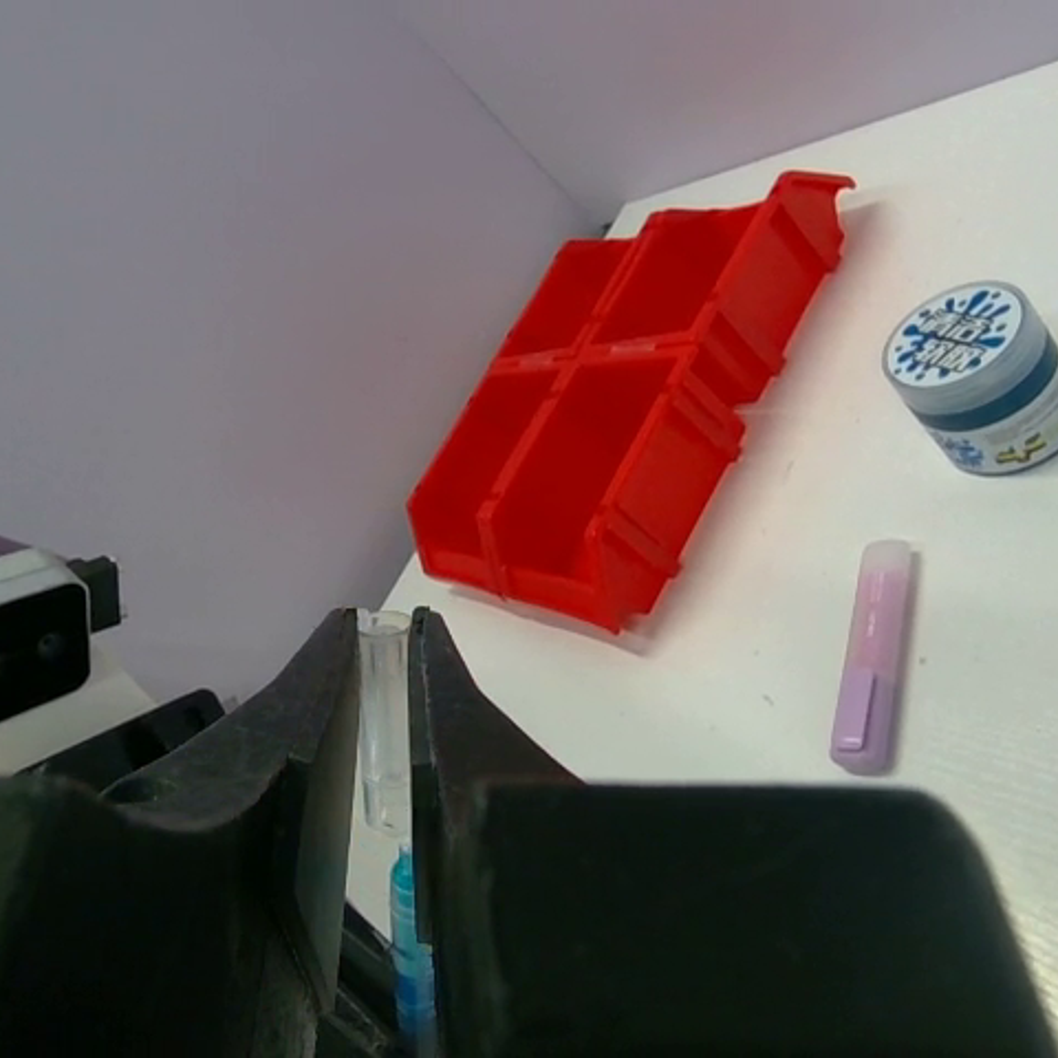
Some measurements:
How long is the blue-lidded tub @ (x=975, y=362) please?

about 0.090 m

Find the depth of the purple marker @ (x=862, y=739).

about 0.380 m

